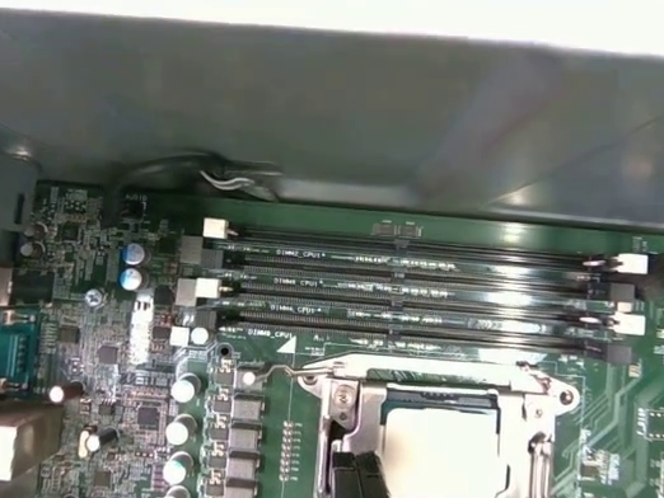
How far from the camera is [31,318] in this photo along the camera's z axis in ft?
0.598

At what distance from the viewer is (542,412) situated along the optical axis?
17.8 centimetres

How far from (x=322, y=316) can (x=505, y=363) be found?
0.069 meters

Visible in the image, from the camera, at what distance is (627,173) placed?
4.72 inches

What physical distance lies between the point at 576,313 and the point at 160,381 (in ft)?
0.506

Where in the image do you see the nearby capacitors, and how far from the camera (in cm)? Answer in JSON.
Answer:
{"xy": [183, 430], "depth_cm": 17.4}

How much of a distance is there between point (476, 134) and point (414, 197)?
0.072 m

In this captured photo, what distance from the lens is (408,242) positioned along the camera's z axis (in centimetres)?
18.6

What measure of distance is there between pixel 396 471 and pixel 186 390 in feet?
0.259

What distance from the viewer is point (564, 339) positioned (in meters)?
0.183

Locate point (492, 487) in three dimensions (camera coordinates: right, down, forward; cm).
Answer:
(5.6, 8.4, 17.4)

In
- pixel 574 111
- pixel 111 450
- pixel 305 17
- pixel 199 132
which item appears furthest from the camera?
pixel 111 450

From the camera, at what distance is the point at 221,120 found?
0.109 meters

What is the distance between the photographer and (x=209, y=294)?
165mm

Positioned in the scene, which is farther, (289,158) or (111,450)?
(111,450)

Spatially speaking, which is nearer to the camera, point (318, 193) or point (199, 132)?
point (199, 132)

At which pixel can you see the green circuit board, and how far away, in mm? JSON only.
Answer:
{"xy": [111, 353], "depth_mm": 183}

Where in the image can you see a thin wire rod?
(280, 369)

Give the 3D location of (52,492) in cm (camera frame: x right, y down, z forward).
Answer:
(-10.2, 8.9, 17.9)

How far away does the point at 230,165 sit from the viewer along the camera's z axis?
0.512ft
